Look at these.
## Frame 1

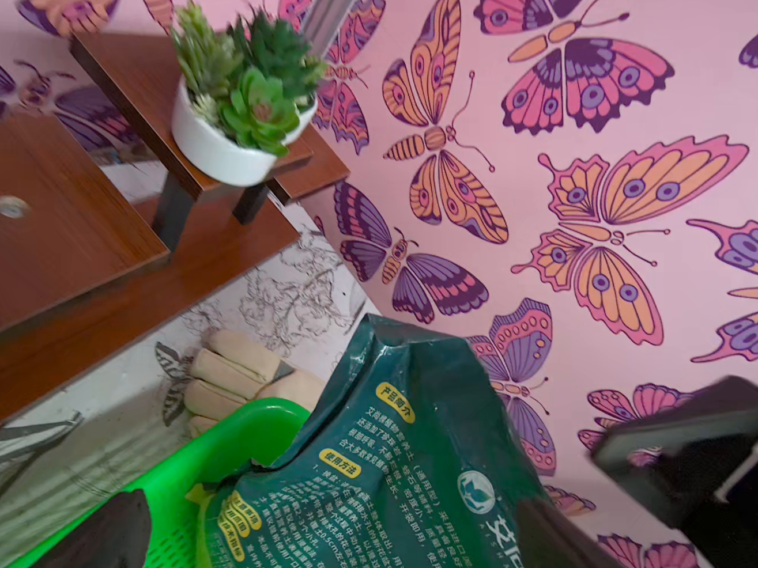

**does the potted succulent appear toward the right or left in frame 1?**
Left.

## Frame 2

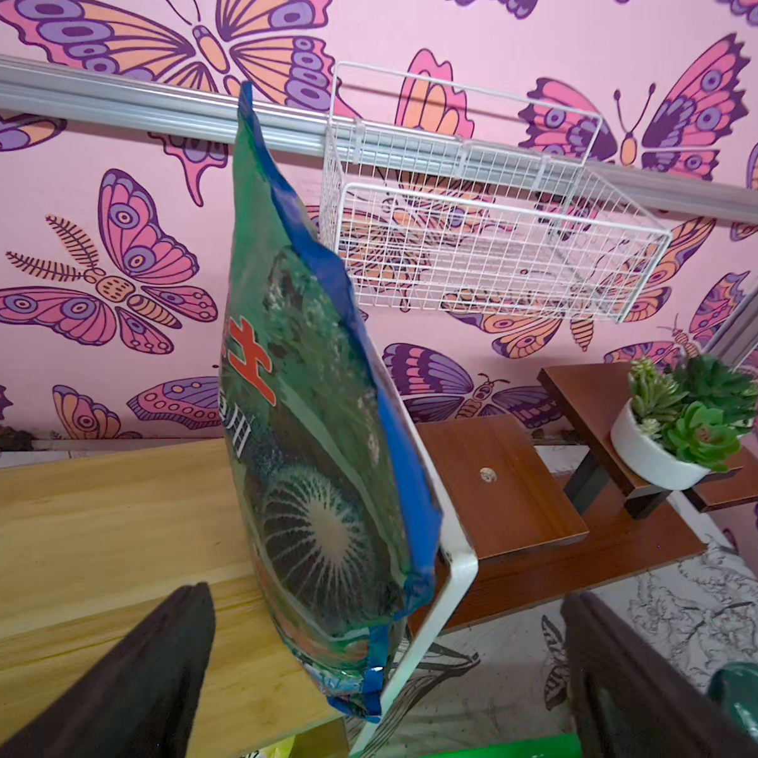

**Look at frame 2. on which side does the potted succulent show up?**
Right.

